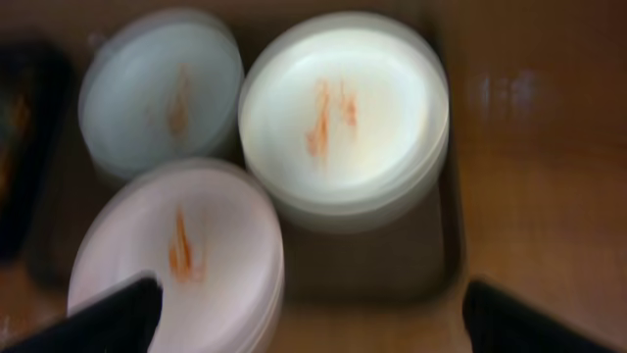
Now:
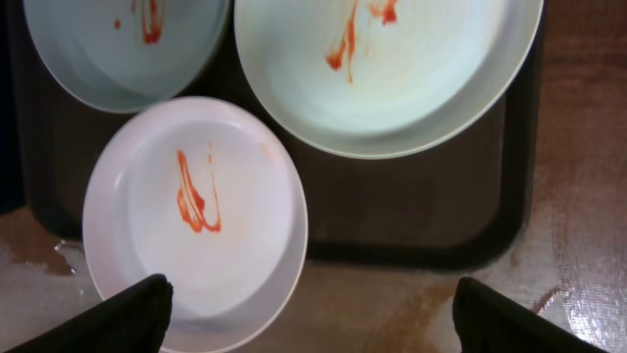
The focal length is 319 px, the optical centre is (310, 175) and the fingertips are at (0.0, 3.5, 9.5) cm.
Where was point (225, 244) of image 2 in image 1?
[205, 295]
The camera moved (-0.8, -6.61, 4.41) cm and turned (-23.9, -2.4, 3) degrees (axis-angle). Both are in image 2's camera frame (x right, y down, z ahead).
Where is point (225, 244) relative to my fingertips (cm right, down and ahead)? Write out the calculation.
Same point in image 1: (205, 295)
Lens distortion: small
With the camera's turn undone = (205, 295) rotated by (23.9, 2.4, -3) degrees = (229, 161)
Parallax in y = 161 - 244 = -83 px
Pixels from centre = 161 - 175 = -14 px
Depth = (focal length * move down - pixels from centre * move ahead) / parallax = (319 * (-6.61) - (-14) * 4.41) / (-83) = (-2108.59 - (-61.74)) / (-83) = -2046.85 / (-83) = 24.7 cm
Right of the camera = (x - centre x) * depth / focal length = (225 - 310) * 24.7 / 319 = -6.6 cm
Down from the camera = (y - centre y) * depth / focal length = (244 - 175) * 24.7 / 319 = 5.3 cm
From the fingertips = (right, down, depth) - fingertips = (-6.6, 5.3, 24.7) - (0.0, 3.5, 9.5) = (-6.6, 1.8, 15.2) cm
Would the fingertips close on that exact spot? no
